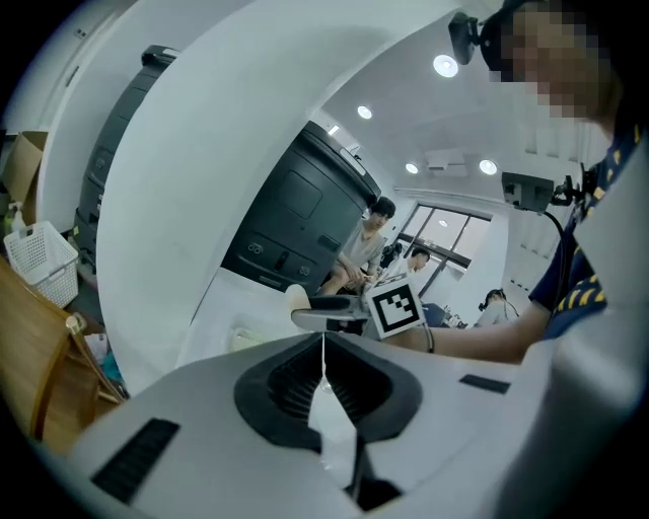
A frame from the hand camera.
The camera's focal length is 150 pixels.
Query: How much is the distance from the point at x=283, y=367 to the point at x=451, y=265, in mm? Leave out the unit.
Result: 4959
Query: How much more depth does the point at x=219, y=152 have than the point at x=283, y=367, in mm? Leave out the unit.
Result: 71
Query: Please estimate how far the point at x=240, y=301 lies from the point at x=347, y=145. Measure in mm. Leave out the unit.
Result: 5495
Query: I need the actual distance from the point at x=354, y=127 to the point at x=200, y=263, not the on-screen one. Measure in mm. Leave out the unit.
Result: 5418
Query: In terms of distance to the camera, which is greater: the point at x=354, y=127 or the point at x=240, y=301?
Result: point at x=354, y=127
